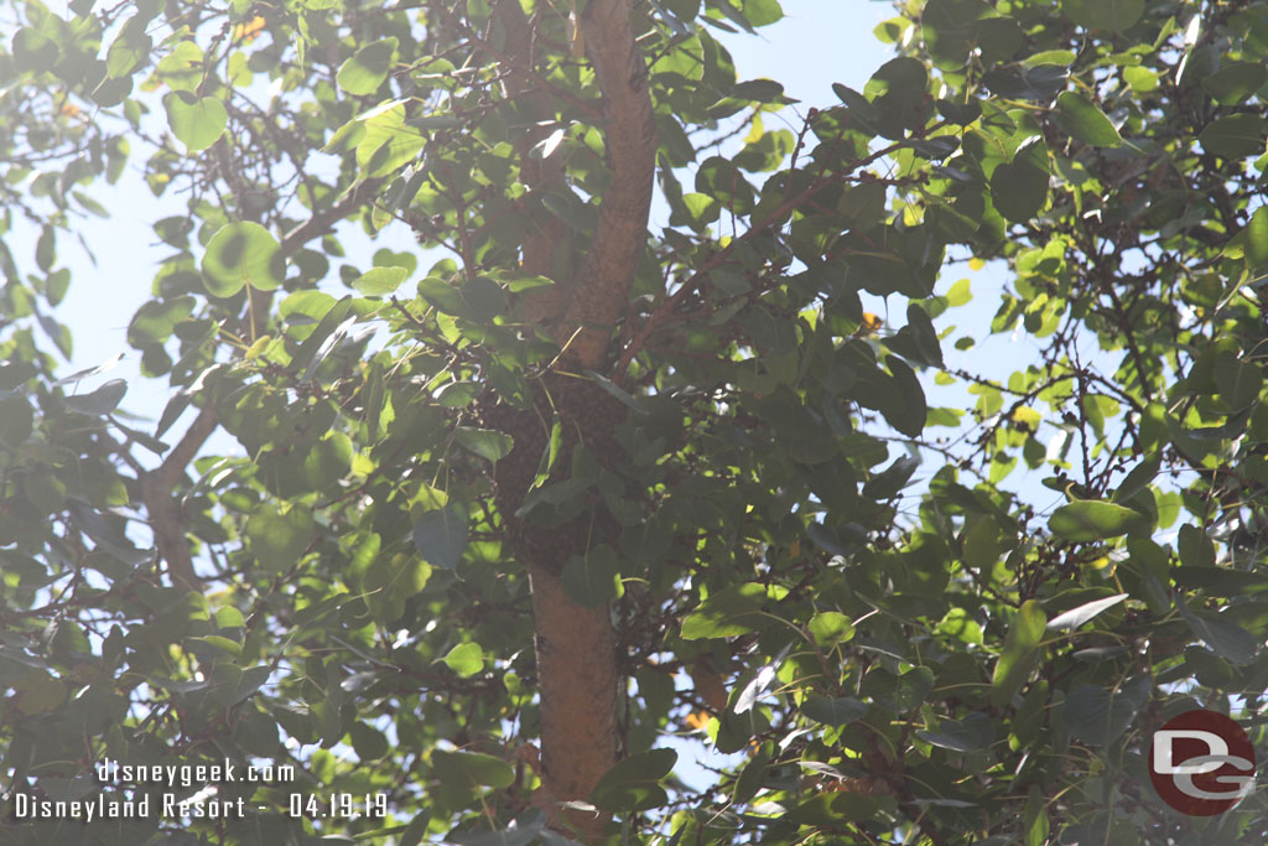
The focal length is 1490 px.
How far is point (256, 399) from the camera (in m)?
1.16
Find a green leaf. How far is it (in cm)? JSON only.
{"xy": [1095, 520], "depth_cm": 104.3}
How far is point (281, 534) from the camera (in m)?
1.17
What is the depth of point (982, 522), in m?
1.19
